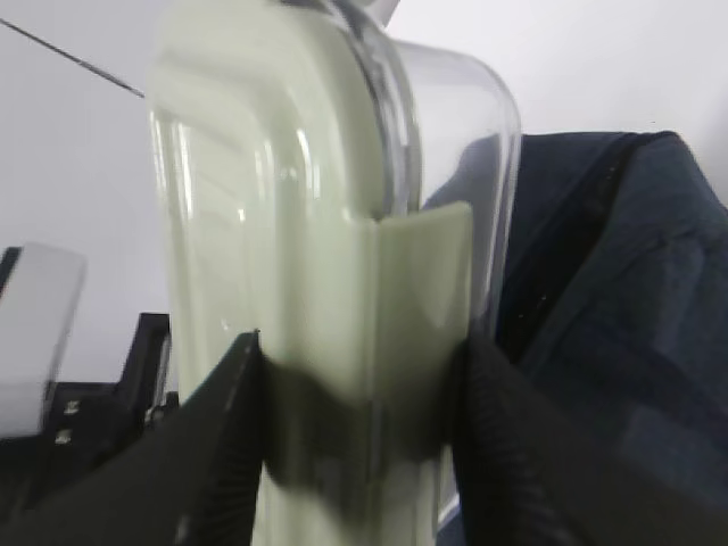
<question>What's the z-distance of the spot at (639,108) from the camera?</question>
<answer>~42.3 centimeters</answer>
<question>From the camera, how far is the spot at (509,77)?</question>
<answer>~55.6 centimeters</answer>
<question>From this vantage point, how far off is the spot at (543,30)?</question>
<answer>~54.4 centimeters</answer>
<question>Which object lies further away from the lens, the spot at (664,31) or the spot at (551,48)?</question>
<answer>The spot at (551,48)</answer>
<question>is the spot at (687,117) behind the spot at (613,92) depth-wise</question>
<answer>No</answer>
